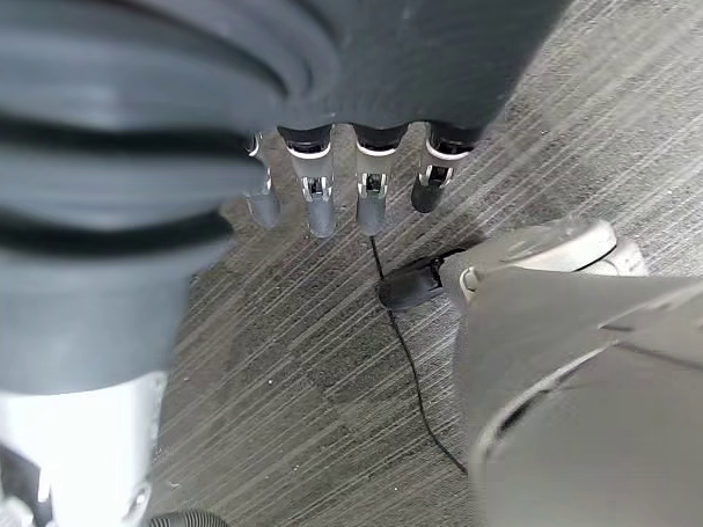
Question: Which is further into the scene, pixel (314, 504) or pixel (526, 397)?
Answer: pixel (314, 504)

Question: Please tell me the depth of pixel (537, 505) as seen from the camera. [inches] Digits only.
Answer: 4.5

Question: Estimate depth: pixel (495, 357). [inches] Digits only.
Answer: 6.9

Question: farther from camera: pixel (565, 359) than pixel (625, 83)? (Y/N)
Answer: N

Question: Work out how far pixel (490, 499) is from the camera's viewpoint. [inches] Digits only.
Answer: 5.3

Question: how far apart pixel (526, 397) and pixel (314, 504)
[inches] Digits only.
Answer: 26.5

